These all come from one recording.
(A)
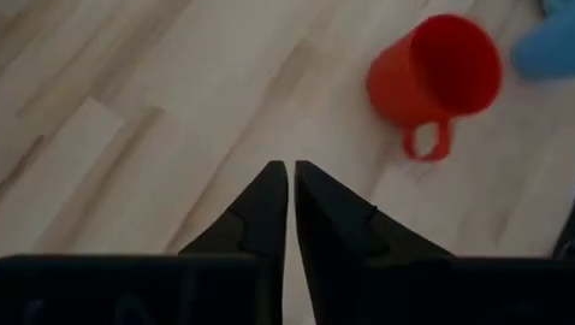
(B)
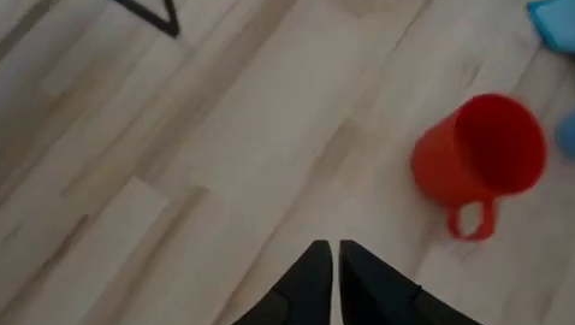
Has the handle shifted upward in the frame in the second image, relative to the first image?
no
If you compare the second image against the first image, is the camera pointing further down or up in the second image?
up
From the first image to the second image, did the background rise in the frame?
no
